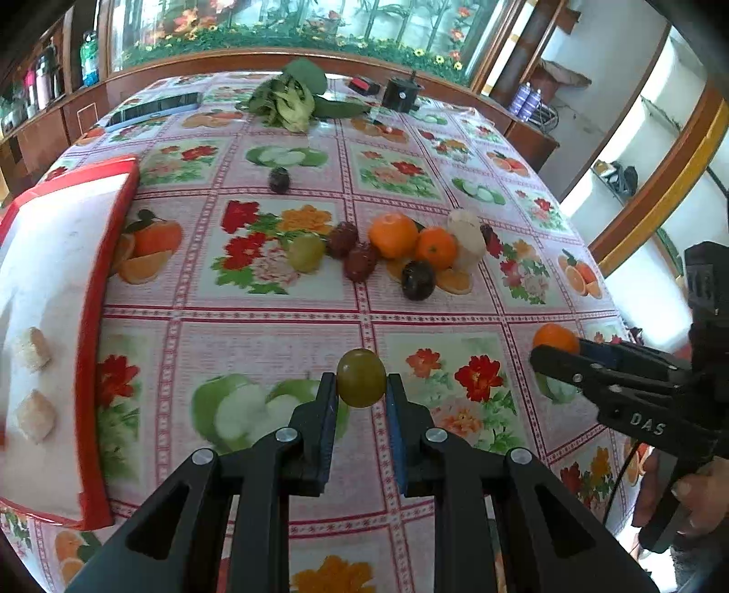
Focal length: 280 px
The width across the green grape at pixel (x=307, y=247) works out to 2.3 cm.
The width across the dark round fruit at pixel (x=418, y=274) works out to 2.4 cm.
